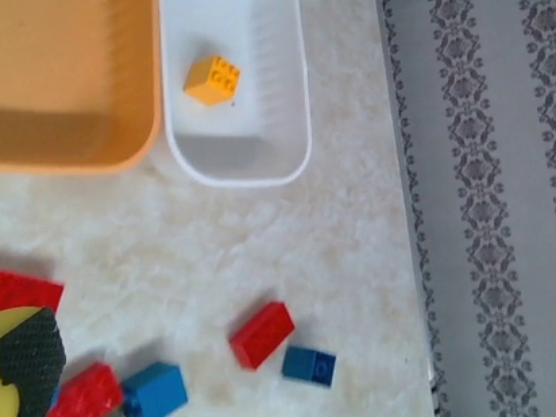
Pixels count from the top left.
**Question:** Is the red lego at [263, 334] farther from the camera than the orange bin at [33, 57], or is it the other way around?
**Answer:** The red lego

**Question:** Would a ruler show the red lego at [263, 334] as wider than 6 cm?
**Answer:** No

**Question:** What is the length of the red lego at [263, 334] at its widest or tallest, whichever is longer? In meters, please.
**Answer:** 0.06 m

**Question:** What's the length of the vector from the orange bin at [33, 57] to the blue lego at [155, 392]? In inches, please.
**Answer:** 11 in

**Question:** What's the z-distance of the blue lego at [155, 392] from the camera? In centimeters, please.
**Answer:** 40 cm

